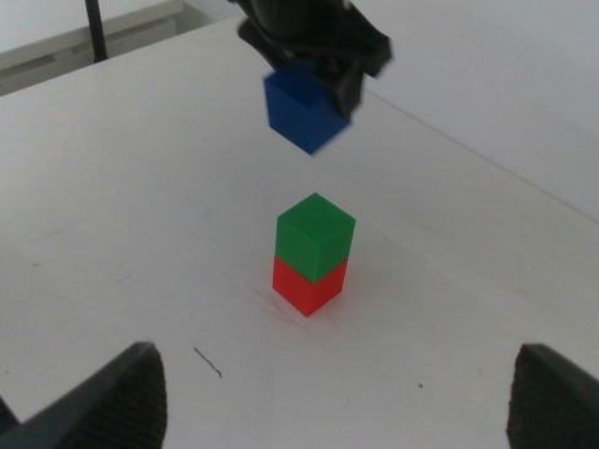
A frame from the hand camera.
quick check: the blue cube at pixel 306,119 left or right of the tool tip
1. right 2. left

2

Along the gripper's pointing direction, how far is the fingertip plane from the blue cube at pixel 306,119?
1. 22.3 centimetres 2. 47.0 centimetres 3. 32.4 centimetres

3

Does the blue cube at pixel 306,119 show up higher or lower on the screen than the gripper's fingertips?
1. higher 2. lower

1

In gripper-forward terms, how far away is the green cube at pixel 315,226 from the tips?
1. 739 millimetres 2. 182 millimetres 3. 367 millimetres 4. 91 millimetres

3

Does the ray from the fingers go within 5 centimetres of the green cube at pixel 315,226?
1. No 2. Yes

1

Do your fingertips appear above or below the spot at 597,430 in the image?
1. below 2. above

2

